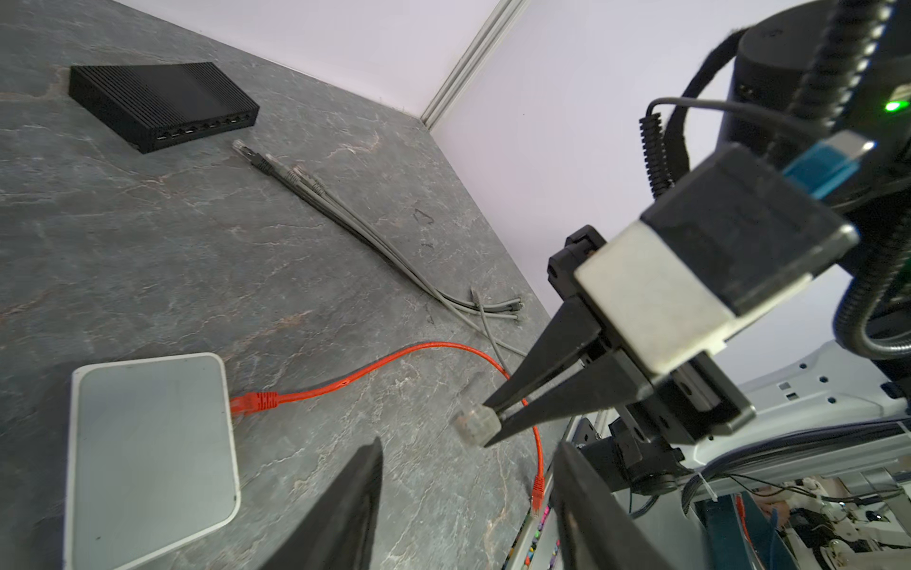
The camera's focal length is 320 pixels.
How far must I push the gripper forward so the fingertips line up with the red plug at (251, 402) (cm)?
11.3 centimeters
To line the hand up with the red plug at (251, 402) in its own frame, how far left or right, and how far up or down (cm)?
left by 15.1 centimeters / down by 9.2 centimeters
